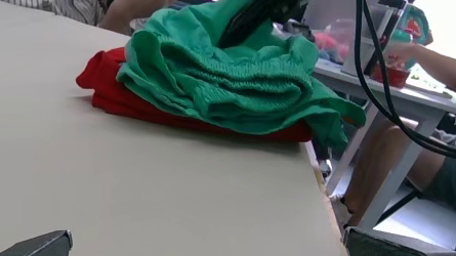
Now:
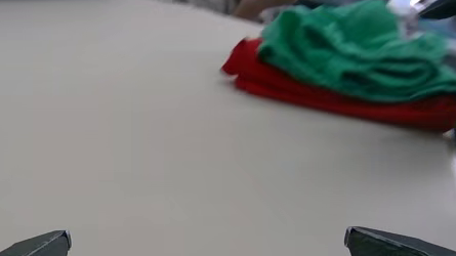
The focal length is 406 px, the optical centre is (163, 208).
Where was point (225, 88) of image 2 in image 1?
[82, 105]
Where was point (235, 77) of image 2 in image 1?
[91, 93]
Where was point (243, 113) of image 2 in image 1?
[101, 139]
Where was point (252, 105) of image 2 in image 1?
[112, 129]
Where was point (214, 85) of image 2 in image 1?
[68, 106]
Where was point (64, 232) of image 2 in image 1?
on the gripper
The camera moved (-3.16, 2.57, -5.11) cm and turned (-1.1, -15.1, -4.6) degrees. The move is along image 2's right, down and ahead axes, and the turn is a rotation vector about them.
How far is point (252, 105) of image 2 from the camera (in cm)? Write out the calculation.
In image 1: (112, 129)
Lens distortion: small
Without the rotation = (112, 129) rotated by (1.1, 15.1, 4.6) degrees = (226, 121)
Disparity in x = 226 - 252 = -26 px
Pixels from centre = 226 - 163 = 63 px
Depth = (focal length * move right - pixels from centre * move ahead) / disparity = (406 * (-3.16) - 63 * (-5.11)) / (-26) = (-1282.96 - (-321.93)) / (-26) = -961.03 / (-26) = 37.0 cm
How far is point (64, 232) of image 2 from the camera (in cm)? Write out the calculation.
In image 1: it moves with the camera, so can't triangulate
Depth: about 10.0 cm
